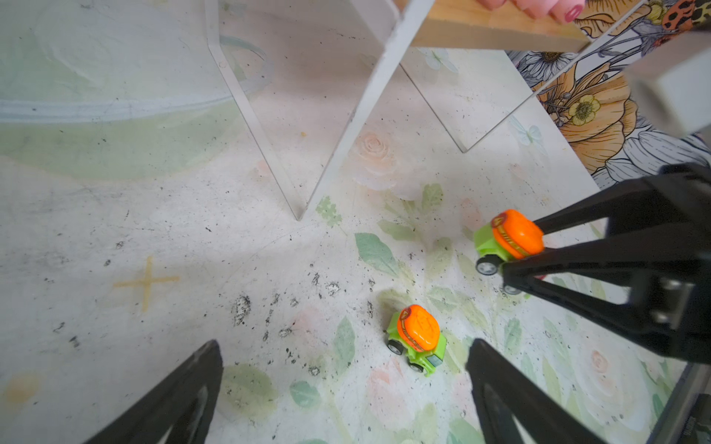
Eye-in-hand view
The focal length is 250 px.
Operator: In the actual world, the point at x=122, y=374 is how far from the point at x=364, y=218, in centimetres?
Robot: ~19.7 cm
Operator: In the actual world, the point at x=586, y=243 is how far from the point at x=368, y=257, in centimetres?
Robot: ~14.9 cm
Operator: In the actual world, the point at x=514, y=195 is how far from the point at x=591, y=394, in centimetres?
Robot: ~24.2 cm
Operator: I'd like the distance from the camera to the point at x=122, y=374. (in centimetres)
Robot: The point at x=122, y=374 sits about 13.8 cm away.
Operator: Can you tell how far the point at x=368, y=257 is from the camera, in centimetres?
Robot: Estimated at 23.3 cm.
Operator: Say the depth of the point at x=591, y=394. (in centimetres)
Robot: Its depth is about 27.7 cm.
